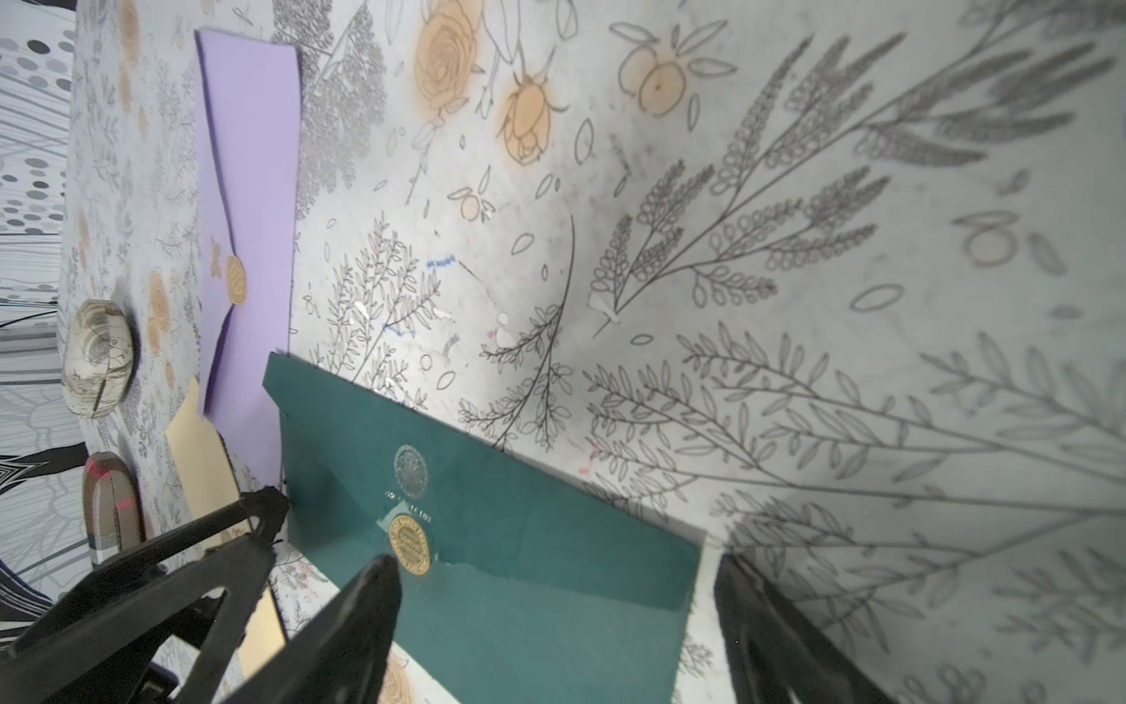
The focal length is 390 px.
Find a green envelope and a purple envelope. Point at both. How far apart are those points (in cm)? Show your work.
Green envelope: pixel (545, 612), depth: about 12.9 cm
Purple envelope: pixel (248, 89), depth: about 18.7 cm
Difference in the image plane: about 24.2 cm
Depth difference = 18.7 - 12.9 = 5.8 cm
Total distance = sqrt(difference in the image plane^2 + depth difference^2) = sqrt(24.2^2 + 5.8^2) = 24.9 cm
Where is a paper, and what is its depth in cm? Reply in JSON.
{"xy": [193, 438], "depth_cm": 30.0}
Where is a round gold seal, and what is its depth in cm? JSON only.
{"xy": [408, 536], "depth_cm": 16.4}
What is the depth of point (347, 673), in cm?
7.5
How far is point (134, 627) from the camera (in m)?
0.128
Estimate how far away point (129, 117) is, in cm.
28.5
